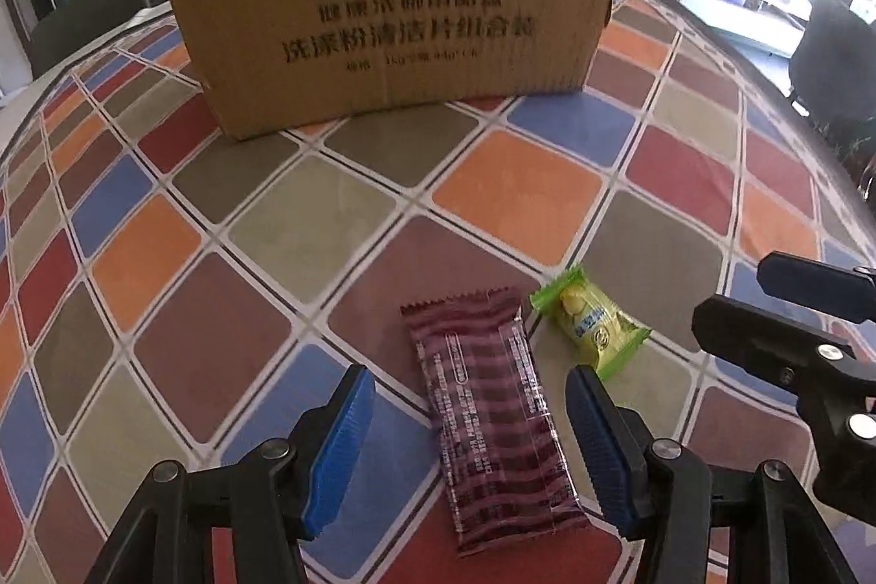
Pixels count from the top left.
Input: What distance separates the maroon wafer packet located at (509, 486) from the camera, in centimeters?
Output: 11.6
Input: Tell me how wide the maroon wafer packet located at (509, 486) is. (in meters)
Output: 0.038
